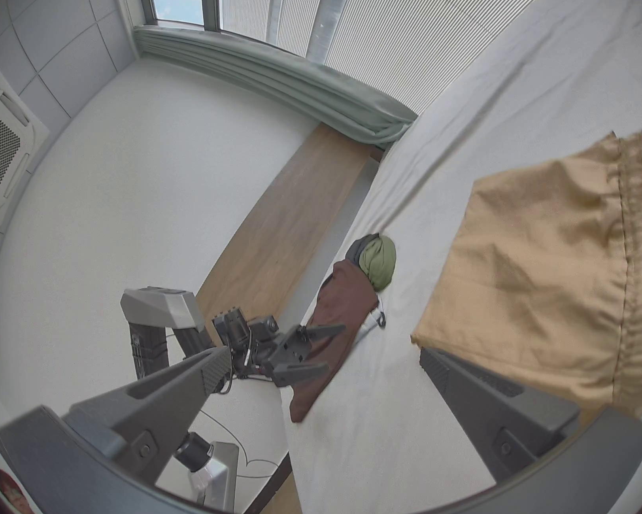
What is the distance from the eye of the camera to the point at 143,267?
0.865m

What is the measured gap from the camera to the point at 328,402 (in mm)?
362

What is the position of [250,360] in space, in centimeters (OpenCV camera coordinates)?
(-10.9, 16.1, 29.1)

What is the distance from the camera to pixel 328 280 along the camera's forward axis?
0.634 metres

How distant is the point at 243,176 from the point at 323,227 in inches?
21.07

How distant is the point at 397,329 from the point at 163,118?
5.751 ft

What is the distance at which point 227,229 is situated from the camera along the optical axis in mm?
990

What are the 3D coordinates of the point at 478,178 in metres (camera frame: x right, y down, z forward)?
(0.269, -0.132, 0.280)

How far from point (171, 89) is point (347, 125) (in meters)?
1.399

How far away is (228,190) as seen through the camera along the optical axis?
1026 mm

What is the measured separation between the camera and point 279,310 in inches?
36.60

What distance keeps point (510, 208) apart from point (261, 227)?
96.7 centimetres

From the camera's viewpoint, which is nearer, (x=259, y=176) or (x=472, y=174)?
(x=472, y=174)

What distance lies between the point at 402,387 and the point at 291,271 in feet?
2.586

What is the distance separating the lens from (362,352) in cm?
36.7

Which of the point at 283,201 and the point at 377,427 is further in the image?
the point at 283,201

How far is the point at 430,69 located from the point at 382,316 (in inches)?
45.33

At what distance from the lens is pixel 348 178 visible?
1.134 m

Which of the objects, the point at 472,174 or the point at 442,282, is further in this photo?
the point at 472,174

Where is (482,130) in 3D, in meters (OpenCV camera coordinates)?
(0.334, -0.259, 0.308)

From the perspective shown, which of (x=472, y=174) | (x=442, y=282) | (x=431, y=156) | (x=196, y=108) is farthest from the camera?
(x=196, y=108)

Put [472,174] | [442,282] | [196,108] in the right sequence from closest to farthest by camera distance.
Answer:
[442,282] → [472,174] → [196,108]

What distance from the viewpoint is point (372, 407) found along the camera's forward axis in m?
0.256
